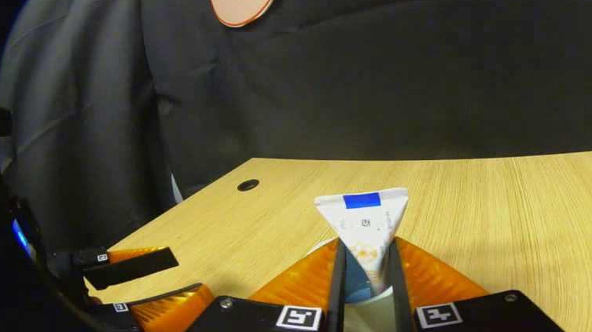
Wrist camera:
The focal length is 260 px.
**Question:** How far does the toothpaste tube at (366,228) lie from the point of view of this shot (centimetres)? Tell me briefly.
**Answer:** Its depth is about 13.7 centimeters.

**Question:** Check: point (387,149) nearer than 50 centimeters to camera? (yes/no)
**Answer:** Yes

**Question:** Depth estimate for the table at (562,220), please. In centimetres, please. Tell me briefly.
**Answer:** Around 14.4 centimeters.

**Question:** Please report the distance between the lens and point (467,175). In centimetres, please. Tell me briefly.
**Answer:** Roughly 29.6 centimeters.

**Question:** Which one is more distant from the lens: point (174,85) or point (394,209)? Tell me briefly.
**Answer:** Point (174,85) is the farther one.

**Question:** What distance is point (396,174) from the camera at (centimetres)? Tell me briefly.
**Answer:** That's 37.5 centimeters.

